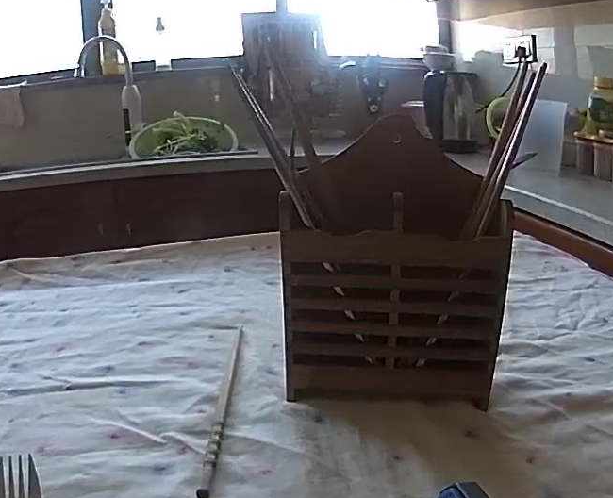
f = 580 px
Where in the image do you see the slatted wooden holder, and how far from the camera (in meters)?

395,304, 0.35 m

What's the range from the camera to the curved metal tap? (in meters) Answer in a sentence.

The curved metal tap sits 1.66 m from the camera.

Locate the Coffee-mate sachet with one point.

I can't spot any Coffee-mate sachet.

